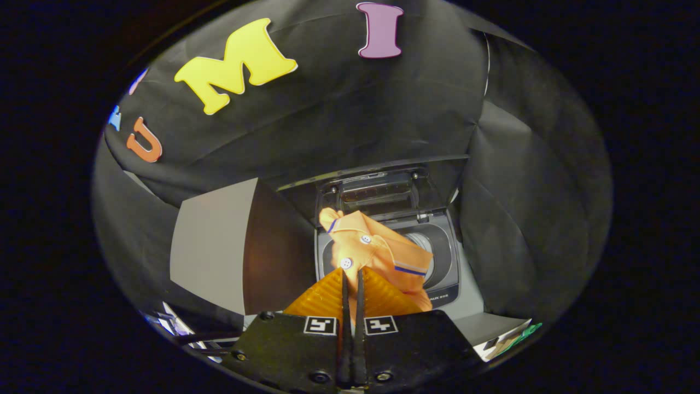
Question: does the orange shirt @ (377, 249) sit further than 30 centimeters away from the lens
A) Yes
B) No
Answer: B)

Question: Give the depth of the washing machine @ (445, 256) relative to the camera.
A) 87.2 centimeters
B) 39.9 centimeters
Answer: B)

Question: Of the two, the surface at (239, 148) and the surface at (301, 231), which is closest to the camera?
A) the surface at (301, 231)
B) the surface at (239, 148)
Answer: A)

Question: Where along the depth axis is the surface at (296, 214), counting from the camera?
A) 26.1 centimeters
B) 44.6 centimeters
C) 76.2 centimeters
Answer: B)

